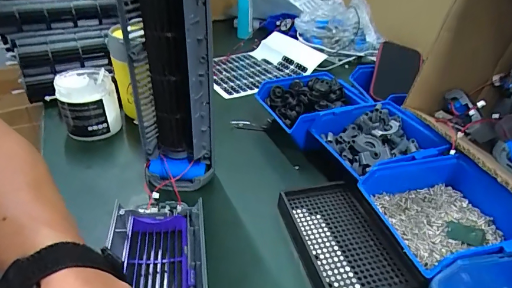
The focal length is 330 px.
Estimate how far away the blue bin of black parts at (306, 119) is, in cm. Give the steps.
Endpoints: (261, 84), (318, 146)
Actual size ≈ 12.6 cm
Size in the image = √((318 − 261)² + (146 − 84)²) = 84 px
Depth = focal length × actual size ÷ size in the image = 330 × 12.6 ÷ 84 = 49.5 cm
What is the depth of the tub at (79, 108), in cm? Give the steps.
Endpoints: (47, 99), (117, 99)
Actual size ≈ 10.1 cm
Size in the image = 117 − 47 = 70 px
Depth = focal length × actual size ÷ size in the image = 330 × 10.1 ÷ 70 = 47.6 cm
